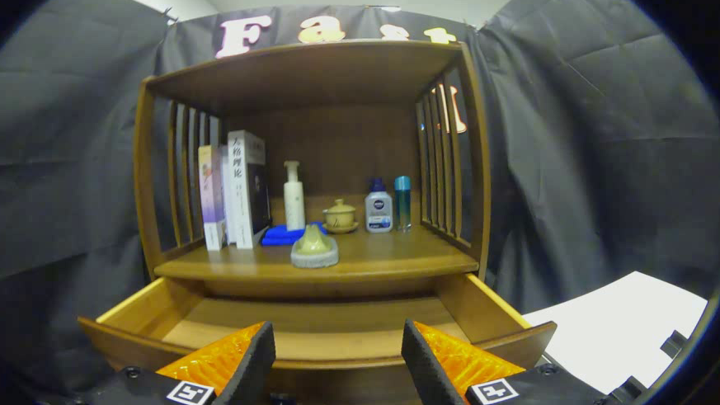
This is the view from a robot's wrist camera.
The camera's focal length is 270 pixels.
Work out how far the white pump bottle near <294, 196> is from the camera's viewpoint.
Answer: 590 millimetres
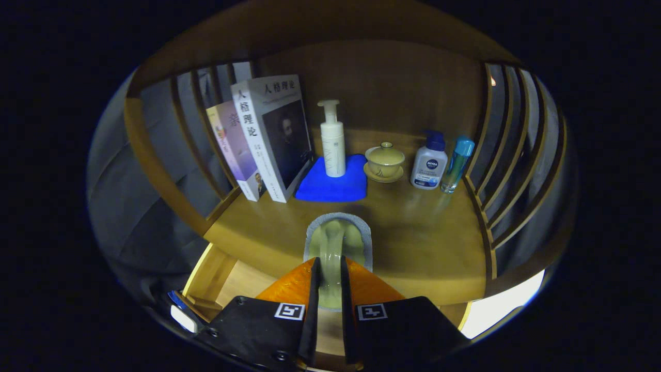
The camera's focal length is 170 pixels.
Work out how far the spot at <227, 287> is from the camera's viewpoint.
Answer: 282 millimetres
